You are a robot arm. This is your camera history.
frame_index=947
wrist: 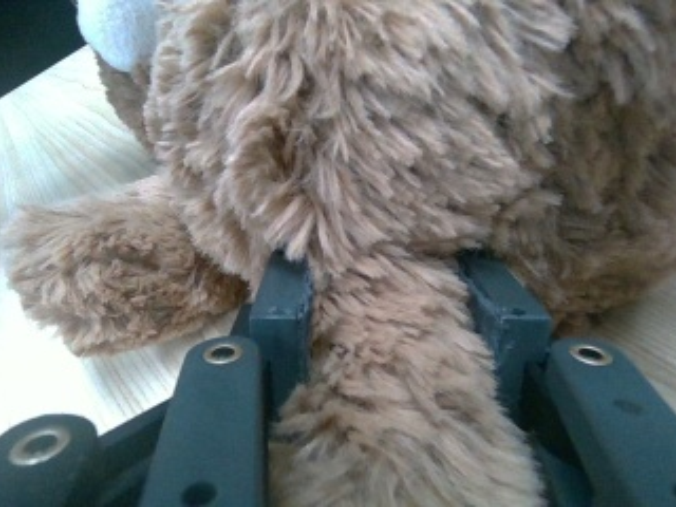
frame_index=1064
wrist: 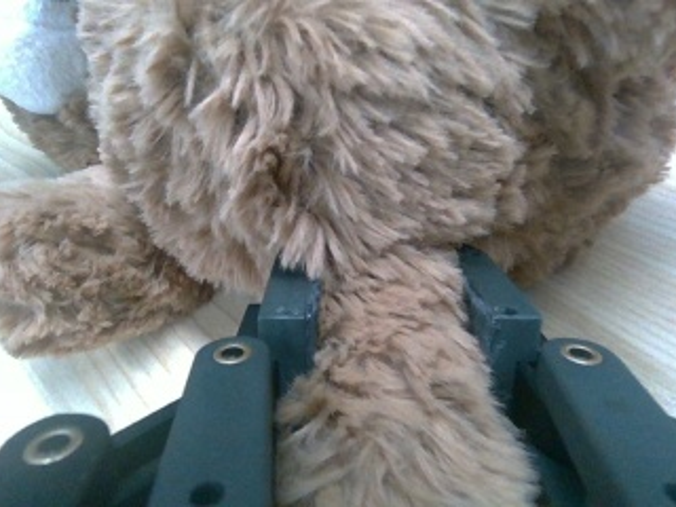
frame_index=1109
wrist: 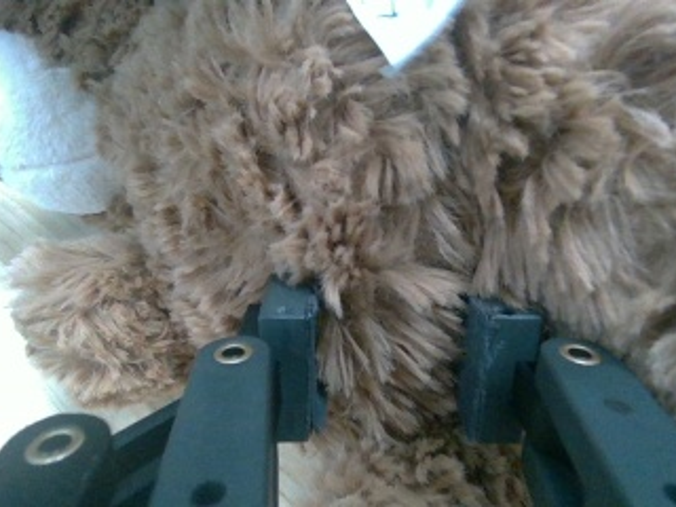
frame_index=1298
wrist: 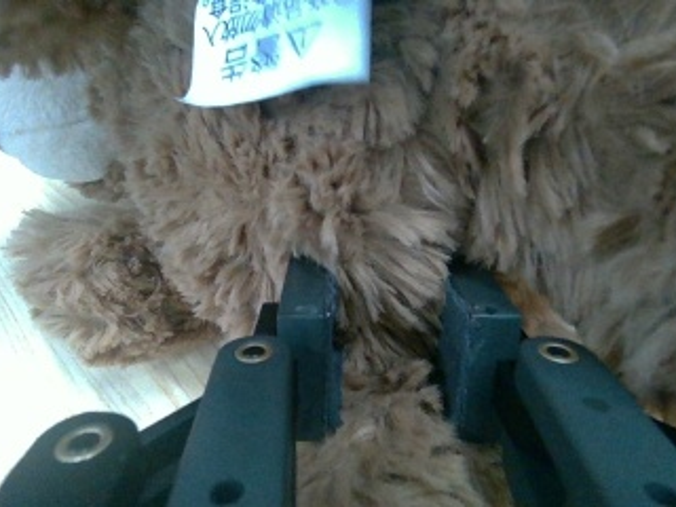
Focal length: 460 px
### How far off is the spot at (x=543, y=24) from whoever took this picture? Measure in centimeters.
8.9 centimetres

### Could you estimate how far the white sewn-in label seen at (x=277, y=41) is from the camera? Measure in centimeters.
9.6 centimetres

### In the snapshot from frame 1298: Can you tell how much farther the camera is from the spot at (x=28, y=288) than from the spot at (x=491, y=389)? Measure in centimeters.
7.9 centimetres

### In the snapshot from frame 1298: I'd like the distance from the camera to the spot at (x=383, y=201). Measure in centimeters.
8.6 centimetres

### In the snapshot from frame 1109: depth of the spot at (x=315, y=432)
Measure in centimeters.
9.1 centimetres

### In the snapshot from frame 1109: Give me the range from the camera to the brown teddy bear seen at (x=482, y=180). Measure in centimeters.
7.7 centimetres

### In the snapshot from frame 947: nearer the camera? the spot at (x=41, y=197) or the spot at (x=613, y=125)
the spot at (x=613, y=125)

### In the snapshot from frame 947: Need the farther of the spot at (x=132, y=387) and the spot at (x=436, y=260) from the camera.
the spot at (x=132, y=387)

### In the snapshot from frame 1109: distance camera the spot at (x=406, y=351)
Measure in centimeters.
8.5 centimetres

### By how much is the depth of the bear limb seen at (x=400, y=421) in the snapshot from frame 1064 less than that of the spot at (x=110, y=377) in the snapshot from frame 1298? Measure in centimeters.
9.2 centimetres

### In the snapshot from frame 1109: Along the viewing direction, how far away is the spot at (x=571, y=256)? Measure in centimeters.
7.2 centimetres

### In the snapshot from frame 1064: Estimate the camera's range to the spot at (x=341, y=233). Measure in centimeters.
8.1 centimetres

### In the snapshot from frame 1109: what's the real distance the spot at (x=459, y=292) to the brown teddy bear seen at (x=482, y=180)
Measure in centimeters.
2.0 centimetres

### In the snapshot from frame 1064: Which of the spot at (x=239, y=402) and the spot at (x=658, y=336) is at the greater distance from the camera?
the spot at (x=658, y=336)

